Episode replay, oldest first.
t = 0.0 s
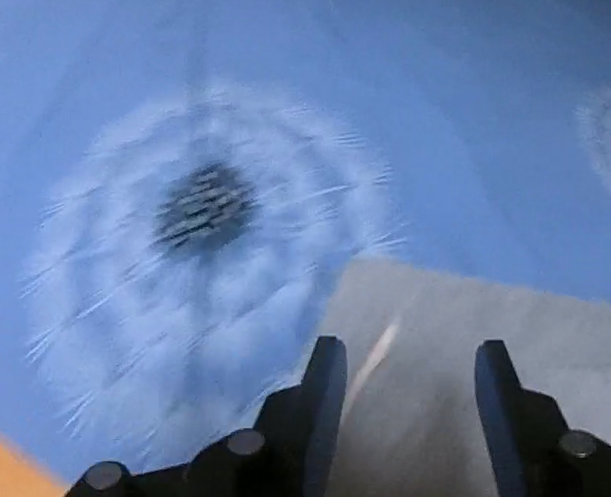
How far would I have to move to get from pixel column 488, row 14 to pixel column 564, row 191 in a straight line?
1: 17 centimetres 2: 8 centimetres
1

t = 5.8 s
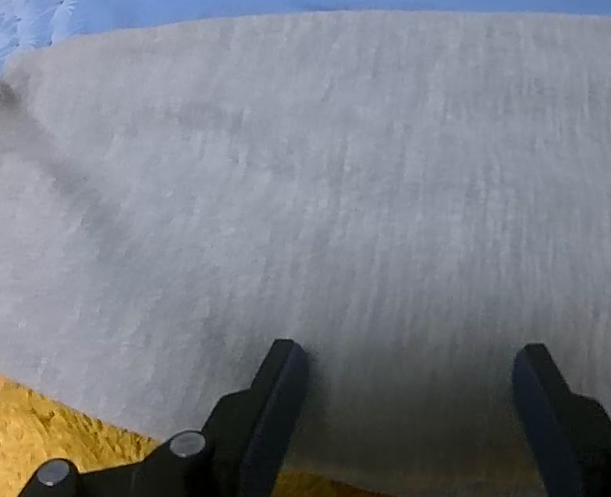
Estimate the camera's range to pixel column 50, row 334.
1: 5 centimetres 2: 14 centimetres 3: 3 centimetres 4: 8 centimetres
2

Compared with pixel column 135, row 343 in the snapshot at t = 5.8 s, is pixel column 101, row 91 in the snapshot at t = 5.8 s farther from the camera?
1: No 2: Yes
2

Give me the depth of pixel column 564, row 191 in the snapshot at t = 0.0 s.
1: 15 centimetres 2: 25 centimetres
2

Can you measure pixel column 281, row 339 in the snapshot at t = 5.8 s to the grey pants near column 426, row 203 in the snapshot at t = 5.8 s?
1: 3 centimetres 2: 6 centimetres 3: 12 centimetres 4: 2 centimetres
2

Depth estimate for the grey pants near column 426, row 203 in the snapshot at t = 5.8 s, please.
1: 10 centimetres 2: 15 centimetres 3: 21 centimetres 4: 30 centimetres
2

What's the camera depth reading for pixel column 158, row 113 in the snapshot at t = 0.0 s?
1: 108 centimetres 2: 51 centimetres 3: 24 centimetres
3

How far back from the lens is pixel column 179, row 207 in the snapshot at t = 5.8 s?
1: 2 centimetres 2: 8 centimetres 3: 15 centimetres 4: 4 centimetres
3

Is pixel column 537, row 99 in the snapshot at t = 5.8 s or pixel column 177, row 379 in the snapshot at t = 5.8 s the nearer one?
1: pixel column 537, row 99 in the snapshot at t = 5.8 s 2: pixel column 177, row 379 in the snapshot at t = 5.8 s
2

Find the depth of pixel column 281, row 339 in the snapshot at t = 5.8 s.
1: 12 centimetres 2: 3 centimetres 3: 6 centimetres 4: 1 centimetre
1

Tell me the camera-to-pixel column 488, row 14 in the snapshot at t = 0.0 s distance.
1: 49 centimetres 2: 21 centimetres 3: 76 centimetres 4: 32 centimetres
4

